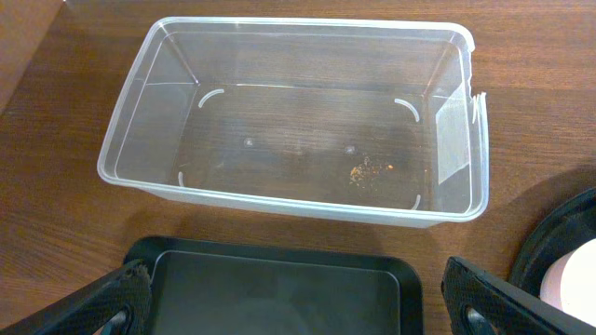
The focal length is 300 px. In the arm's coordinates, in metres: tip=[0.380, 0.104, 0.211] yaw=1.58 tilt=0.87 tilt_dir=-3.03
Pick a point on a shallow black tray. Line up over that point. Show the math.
Shallow black tray: pixel (230, 288)
Going straight down, the gripper lands at: (323, 290)
Offset right in the image ≈ -0.092 m
Offset up in the image ≈ 0.001 m
Image right, in the arm's axes = (cos(yaw), sin(yaw)) = (cos(1.58), sin(1.58)) = (-0.009, 1.000)
Image up, in the arm's axes = (-sin(yaw), cos(yaw)) = (-1.000, -0.009)
Move = offset right × image right + offset up × image up = -0.092 × (-0.009, 1.000) + 0.001 × (-1.000, -0.009) = (0.000, -0.092) m
Target = tip + move = (0.380, 0.104) + (0.000, -0.092) = (0.380, 0.012) m
Distance to move = √(0.000² + (-0.092)²) = 0.092 m
Lined up already (within 0.02 m)? 0.092 ≥ 0.02, so no
